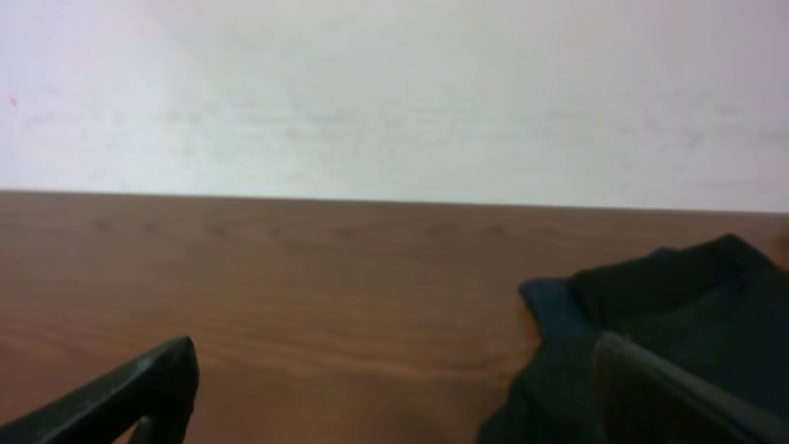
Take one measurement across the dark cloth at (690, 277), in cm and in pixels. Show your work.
Real span ≈ 19.8 cm
Edge pixels: (579, 305), (767, 259)
Span in pixels = √((767 − 579)² + (305 − 259)²) = 194 px
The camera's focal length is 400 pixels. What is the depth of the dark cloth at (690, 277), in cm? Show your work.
Depth = focal length × real span / span in pixels = 400 × 19.8 / 194 = 40.8 cm
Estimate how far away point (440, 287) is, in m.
0.478
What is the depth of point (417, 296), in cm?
46.5
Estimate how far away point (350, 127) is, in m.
0.594
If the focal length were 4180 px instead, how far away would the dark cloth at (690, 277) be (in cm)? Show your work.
Depth = focal length × real span / span in pixels = 4180 × 19.8 / 194 = 426.6 cm
